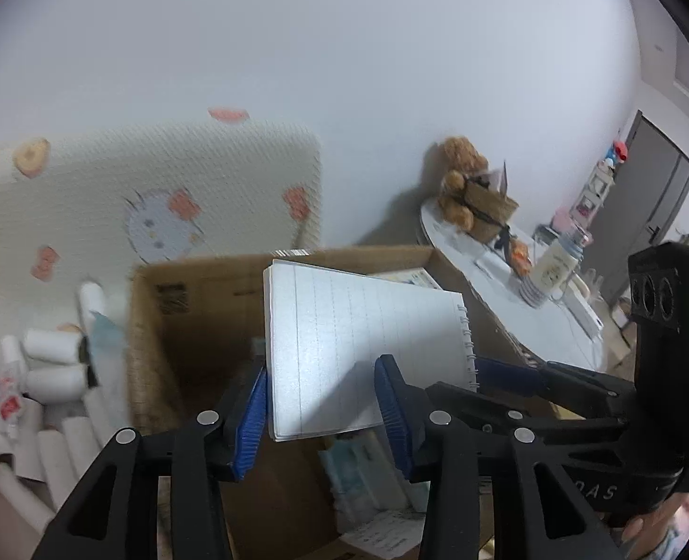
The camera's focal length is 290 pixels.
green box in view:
False.
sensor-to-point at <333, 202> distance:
646 mm.
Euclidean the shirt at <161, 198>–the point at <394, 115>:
Shirt not visible.
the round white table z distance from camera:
535 mm.
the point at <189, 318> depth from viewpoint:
205 mm.
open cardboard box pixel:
<194, 277>
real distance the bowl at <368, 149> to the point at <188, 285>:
No bowl in this image.
